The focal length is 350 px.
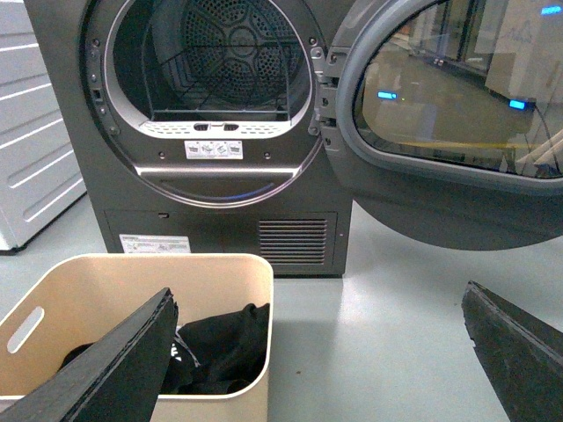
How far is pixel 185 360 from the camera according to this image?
1.986ft

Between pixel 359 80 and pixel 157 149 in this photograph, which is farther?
pixel 157 149

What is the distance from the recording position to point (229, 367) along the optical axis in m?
0.508

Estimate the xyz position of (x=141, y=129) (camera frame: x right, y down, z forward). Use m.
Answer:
(-0.288, -0.176, 0.714)

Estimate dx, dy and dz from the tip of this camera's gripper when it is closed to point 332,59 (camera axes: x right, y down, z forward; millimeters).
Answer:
(72, -271, 454)

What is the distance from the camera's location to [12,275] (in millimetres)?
905

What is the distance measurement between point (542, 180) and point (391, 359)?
0.413 metres

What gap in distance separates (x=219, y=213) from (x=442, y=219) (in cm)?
45.5

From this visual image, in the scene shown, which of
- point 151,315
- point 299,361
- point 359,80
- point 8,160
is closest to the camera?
point 151,315

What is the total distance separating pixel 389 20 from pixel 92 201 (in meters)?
0.684

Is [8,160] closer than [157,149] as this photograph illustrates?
No

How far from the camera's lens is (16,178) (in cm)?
96.6

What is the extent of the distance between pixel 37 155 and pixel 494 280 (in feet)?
4.350

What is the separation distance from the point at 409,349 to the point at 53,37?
882mm

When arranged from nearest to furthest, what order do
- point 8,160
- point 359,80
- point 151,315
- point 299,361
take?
point 151,315, point 359,80, point 299,361, point 8,160

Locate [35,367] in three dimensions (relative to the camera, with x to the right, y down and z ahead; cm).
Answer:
(-35.8, 22.1, 50.5)

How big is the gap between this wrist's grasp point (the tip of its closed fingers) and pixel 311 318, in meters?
0.708

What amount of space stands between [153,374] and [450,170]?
0.536 metres

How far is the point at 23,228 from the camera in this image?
1.001 meters

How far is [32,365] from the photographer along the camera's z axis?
1.638 ft

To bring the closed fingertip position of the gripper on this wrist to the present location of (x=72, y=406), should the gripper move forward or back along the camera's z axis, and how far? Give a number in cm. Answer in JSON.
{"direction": "back", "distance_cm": 4.2}

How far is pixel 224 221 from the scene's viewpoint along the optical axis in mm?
794

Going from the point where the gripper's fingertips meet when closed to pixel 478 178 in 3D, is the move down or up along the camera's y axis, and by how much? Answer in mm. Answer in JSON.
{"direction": "up", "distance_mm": 78}

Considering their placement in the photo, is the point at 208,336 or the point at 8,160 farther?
the point at 8,160

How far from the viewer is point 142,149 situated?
0.726 m

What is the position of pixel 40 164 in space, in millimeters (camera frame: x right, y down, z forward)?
(-737, -155, 1062)

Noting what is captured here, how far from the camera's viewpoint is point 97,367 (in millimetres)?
67
